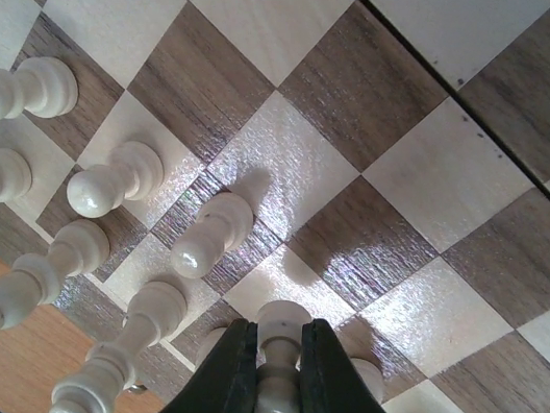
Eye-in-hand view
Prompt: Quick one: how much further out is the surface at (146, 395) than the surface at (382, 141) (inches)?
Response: 3.6 inches

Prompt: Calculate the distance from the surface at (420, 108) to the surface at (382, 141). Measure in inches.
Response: 0.5 inches

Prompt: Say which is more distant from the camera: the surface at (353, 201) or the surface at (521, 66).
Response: the surface at (353, 201)

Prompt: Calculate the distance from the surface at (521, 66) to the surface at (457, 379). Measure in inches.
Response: 3.5 inches

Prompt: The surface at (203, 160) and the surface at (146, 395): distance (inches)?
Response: 5.3 inches

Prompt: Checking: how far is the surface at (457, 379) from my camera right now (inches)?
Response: 4.8 inches

